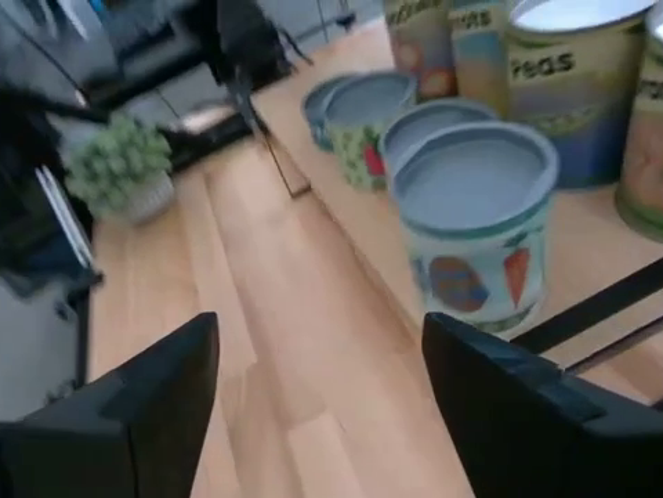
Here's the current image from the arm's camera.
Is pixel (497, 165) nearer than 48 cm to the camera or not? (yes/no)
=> Yes.
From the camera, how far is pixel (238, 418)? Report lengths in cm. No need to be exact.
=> 40
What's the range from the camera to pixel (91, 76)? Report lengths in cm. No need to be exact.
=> 100
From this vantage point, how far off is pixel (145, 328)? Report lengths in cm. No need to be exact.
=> 51
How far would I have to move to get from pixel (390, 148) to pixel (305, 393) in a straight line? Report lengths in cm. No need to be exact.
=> 23
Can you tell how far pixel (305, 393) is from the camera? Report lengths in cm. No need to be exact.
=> 40
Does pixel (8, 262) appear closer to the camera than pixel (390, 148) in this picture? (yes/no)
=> No.
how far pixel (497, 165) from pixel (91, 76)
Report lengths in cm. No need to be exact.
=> 109
